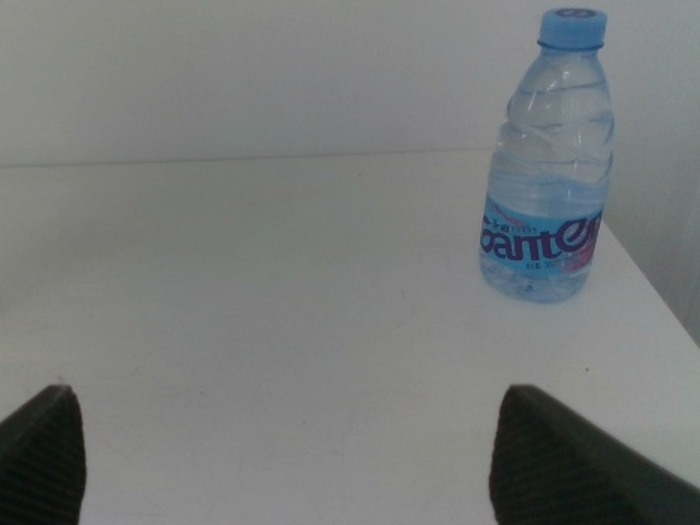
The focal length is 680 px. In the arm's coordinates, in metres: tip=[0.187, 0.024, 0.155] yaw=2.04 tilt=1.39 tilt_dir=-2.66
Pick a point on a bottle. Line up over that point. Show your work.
Bottle: pixel (549, 166)
Where the gripper would land: below the picture
Gap right in the picture: about 0.149 m
Gap up in the picture: about 0.255 m
Picture right, in the arm's axes = (cos(yaw), sin(yaw)) = (cos(2.04), sin(2.04)) = (-0.452, 0.892)
Picture up, in the arm's axes = (-sin(yaw), cos(yaw)) = (-0.892, -0.452)
Move = gap right * picture right + gap up * picture up = 0.149 * (-0.452, 0.892) + 0.255 * (-0.892, -0.452) = (-0.295, 0.018) m
Target = tip + move = (0.187, 0.024) + (-0.295, 0.018) = (-0.108, 0.042) m
Length of the move = sqrt((-0.295)^2 + 0.018^2) = 0.296 m
Already lined up (within 0.02 m)? 0.296 >= 0.02, so no
